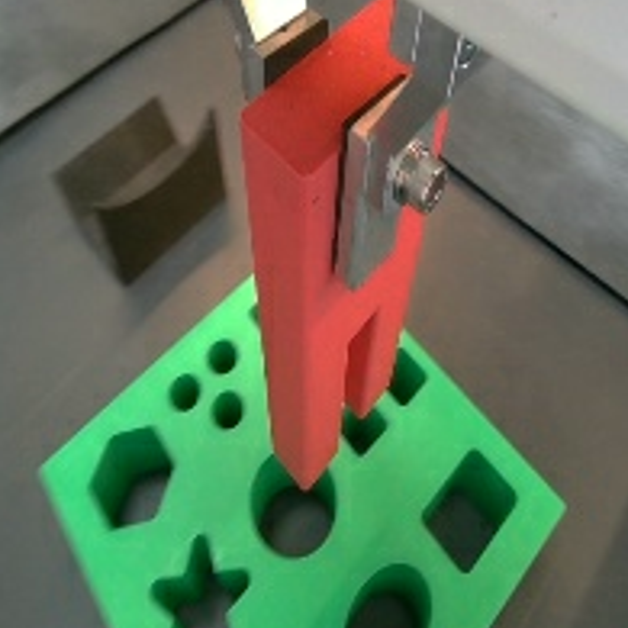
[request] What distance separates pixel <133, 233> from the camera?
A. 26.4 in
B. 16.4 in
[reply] B
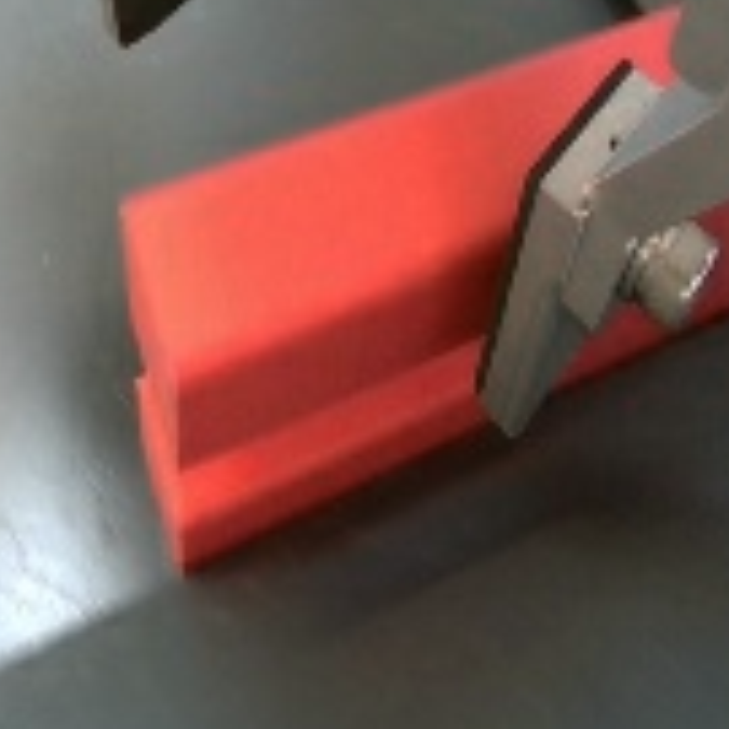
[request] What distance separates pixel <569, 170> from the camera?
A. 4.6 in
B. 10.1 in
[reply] A
